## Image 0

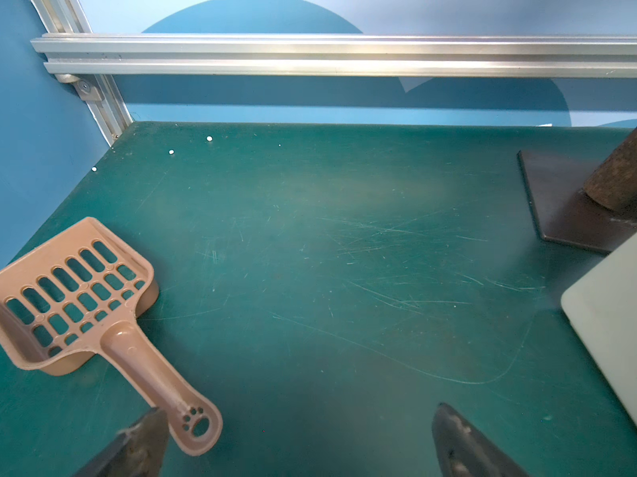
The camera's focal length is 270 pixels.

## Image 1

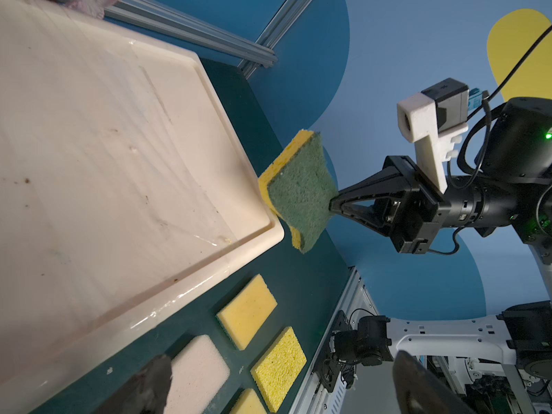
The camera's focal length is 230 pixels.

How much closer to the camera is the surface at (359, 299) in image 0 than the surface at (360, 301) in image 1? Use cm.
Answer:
51.8 centimeters
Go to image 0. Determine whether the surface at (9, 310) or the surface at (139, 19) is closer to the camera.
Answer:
the surface at (9, 310)
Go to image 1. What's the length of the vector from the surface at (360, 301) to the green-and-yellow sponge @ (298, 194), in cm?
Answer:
roughly 63.1 centimeters
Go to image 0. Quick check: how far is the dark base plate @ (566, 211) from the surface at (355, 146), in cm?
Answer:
roughly 21.1 centimeters
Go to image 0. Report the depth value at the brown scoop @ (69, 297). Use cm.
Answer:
roughly 18.2 centimeters
